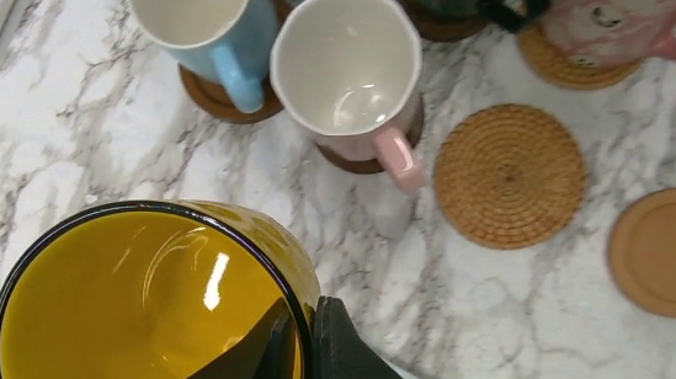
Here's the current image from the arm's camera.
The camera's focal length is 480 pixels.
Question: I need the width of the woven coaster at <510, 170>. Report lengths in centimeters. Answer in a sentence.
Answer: The span of the woven coaster at <510, 170> from edge to edge is 10.5cm.

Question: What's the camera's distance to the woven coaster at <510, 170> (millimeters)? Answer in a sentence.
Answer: Relative to the camera, the woven coaster at <510, 170> sits at a depth of 355mm.

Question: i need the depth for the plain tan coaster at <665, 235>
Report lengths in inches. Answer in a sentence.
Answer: The distance between the lens and the plain tan coaster at <665, 235> is 13.2in.

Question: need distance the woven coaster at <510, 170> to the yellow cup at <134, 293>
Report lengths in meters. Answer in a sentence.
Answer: Between the woven coaster at <510, 170> and the yellow cup at <134, 293>, the distance is 0.281m.

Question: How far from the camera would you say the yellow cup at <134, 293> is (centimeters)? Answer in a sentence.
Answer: The yellow cup at <134, 293> is at a depth of 17.6cm.

